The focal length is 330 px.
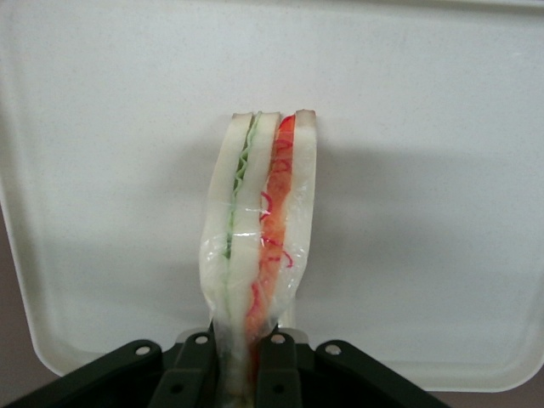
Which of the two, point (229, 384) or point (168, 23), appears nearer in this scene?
point (229, 384)

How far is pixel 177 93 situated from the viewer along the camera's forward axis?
0.19 metres

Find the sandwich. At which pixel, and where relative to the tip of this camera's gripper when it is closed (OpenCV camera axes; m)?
(259, 239), offset (0.006, -0.040, -0.030)

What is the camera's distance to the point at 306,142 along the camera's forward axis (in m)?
0.17

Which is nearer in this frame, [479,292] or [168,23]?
[168,23]

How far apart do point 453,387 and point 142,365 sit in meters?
0.26

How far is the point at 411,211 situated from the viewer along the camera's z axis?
21.6 centimetres

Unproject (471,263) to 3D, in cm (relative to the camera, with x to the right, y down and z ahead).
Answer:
(13.8, 3.8, 22.9)

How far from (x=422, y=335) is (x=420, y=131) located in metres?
0.15

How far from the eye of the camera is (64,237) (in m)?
0.22

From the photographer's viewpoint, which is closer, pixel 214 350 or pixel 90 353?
pixel 214 350

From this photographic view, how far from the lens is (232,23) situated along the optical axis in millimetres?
178

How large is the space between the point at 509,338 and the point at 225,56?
0.940 ft

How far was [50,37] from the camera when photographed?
0.585ft

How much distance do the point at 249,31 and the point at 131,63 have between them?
6.9 cm

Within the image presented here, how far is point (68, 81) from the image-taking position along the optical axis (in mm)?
186

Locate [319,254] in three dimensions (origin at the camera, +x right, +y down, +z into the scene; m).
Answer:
(0.031, 0.031, 0.225)

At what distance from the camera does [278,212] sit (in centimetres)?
13.9
